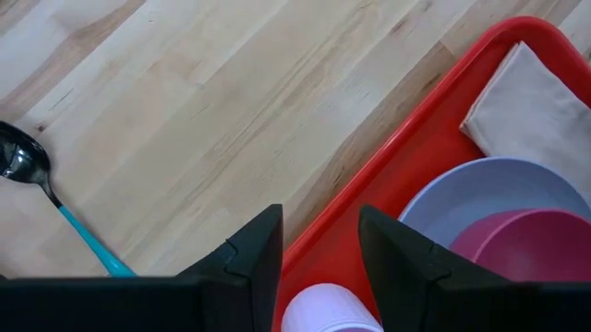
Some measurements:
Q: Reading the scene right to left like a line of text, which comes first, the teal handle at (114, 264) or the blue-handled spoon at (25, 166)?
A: The teal handle.
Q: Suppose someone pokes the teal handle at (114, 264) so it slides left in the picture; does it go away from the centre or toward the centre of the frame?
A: Away from the centre.
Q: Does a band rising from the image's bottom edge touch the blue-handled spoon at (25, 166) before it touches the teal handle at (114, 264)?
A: No.
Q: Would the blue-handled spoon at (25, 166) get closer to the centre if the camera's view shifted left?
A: Yes.
